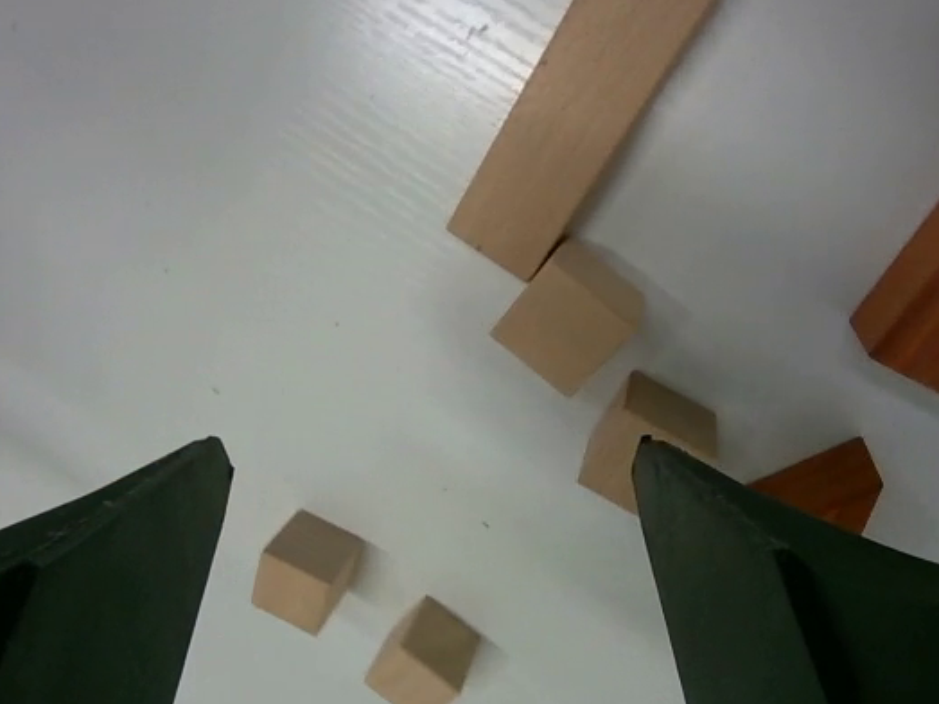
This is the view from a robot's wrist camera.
**How far left/right must the TCP travel to sit in line with the small tan block seen at (571, 318) (cm)? Roughly is fine.**
4 right

**How much reach is still needed along the approach axis to get level with the small tan block seen at (571, 318) (cm)? Roughly is fine.**
5

**whats the distance gripper tips -> the small tan cube seen at (421, 668)
I need it in cm. Roughly is fine.**
14

